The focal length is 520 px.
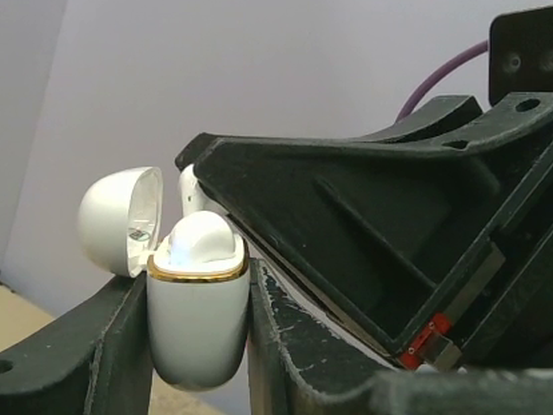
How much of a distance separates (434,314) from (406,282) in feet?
0.040

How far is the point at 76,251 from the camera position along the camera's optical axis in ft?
2.748

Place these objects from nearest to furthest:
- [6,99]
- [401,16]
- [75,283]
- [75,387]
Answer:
[75,387], [401,16], [6,99], [75,283]

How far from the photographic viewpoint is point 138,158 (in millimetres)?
785

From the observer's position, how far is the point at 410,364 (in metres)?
0.165

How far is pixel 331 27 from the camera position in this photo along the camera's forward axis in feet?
2.208

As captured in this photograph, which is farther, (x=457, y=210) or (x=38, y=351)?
(x=457, y=210)

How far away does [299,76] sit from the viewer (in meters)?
0.693

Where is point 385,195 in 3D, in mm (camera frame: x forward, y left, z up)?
(164, -33, 4)

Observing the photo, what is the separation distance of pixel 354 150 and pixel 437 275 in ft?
0.150

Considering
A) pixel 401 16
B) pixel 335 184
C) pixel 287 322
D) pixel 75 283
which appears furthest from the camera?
pixel 75 283

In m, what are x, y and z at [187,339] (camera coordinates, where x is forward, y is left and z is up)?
(0.107, 0.018, -0.027)

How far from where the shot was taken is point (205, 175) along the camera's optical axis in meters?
0.141

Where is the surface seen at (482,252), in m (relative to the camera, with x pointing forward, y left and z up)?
(0.166, -0.063, -0.014)

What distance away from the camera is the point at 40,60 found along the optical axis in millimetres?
793

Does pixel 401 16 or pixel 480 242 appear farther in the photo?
pixel 401 16

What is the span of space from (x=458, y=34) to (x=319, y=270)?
56.0 cm

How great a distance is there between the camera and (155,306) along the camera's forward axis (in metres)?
0.107

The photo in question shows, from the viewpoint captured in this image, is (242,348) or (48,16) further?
(48,16)

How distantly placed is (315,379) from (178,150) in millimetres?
715

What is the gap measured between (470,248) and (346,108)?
53.7cm

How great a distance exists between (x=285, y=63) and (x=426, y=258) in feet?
1.873

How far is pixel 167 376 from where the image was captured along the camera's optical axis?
110 mm
